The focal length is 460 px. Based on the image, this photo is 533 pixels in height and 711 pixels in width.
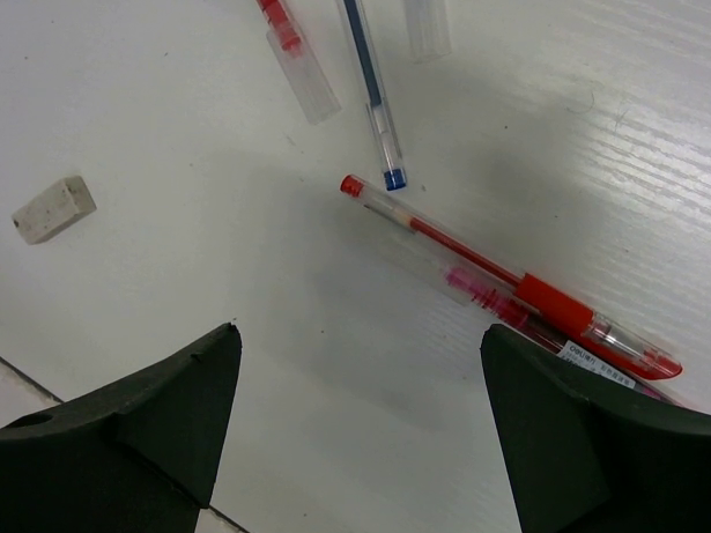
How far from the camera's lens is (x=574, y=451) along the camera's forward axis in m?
0.084

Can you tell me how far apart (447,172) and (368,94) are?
0.045 m

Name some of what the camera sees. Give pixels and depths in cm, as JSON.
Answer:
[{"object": "red pen", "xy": [511, 281], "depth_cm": 17.8}, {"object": "table", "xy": [361, 327], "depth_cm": 21.4}, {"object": "blue pen", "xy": [372, 90], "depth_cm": 18.0}]

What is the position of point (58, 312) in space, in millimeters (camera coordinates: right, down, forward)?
(-190, 30, 294)

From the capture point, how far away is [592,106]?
6.19 inches

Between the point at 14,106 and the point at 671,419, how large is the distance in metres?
0.331

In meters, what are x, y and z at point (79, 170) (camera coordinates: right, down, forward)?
(-0.154, -0.053, 0.256)

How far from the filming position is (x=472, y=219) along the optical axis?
18.3 cm

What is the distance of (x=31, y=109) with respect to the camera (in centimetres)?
25.8

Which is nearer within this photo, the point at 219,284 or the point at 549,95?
the point at 549,95

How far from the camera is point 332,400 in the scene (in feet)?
0.757

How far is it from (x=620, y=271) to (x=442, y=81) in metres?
0.099

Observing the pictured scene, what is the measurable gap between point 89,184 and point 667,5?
0.276 metres

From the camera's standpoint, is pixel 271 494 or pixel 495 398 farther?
pixel 271 494

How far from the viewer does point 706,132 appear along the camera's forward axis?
14.7cm

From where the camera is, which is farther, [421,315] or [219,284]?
[219,284]

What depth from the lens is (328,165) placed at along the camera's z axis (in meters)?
0.200

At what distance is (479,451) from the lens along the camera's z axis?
207mm
